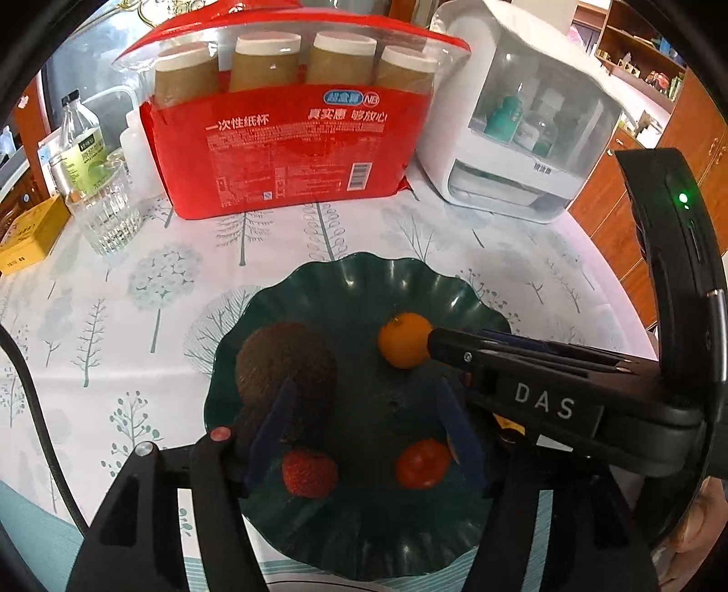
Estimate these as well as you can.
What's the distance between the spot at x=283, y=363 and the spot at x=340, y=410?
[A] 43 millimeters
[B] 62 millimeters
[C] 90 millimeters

B

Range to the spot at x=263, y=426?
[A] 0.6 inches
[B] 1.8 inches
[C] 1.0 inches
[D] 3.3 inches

D

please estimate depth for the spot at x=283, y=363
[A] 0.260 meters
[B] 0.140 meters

B

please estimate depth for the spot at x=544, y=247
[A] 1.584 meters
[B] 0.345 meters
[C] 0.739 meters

B

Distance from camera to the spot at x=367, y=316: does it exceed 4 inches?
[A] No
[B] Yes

B

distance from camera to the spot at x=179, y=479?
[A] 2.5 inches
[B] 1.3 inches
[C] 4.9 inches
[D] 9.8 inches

A

